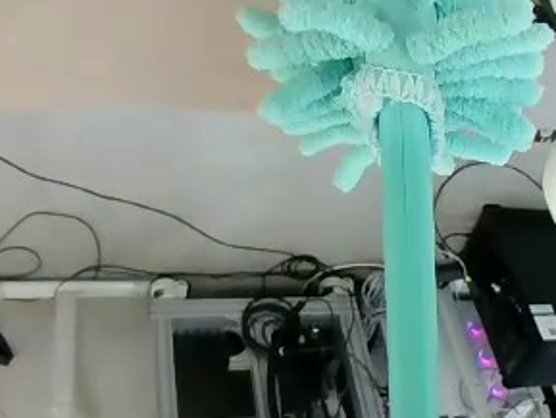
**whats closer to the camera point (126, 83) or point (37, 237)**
point (126, 83)

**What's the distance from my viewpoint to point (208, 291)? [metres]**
2.04 m

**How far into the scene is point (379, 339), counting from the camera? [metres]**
2.00 m

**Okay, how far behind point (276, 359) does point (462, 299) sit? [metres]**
0.28 m

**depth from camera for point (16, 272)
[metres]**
1.91 m

